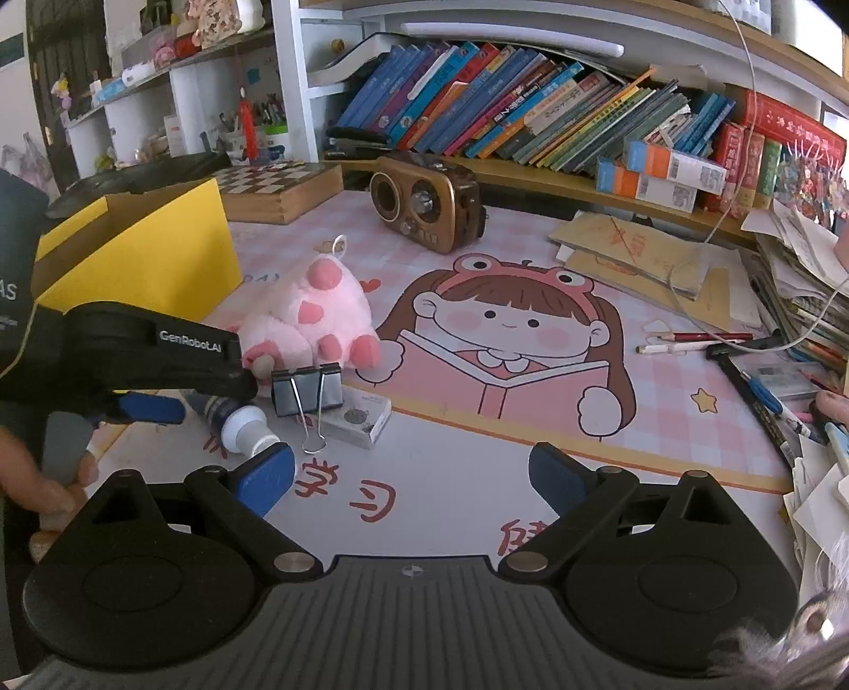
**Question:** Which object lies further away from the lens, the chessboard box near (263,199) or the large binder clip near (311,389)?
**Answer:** the chessboard box

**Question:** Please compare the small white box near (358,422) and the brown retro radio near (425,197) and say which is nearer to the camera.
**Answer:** the small white box

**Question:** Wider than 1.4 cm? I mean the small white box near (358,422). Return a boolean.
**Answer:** true

